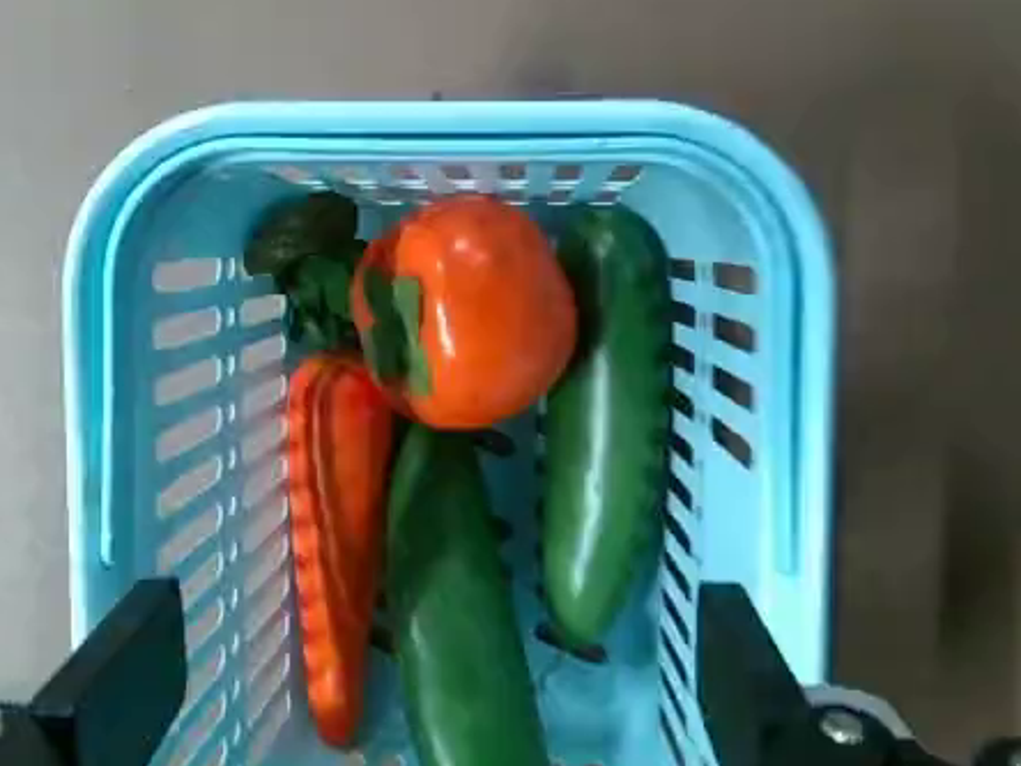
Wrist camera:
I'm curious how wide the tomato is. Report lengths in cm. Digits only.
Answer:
7.8
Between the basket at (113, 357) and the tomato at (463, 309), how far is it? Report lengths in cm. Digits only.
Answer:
11.0
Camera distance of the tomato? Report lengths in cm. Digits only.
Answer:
29.7
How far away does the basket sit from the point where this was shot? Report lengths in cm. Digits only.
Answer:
23.7
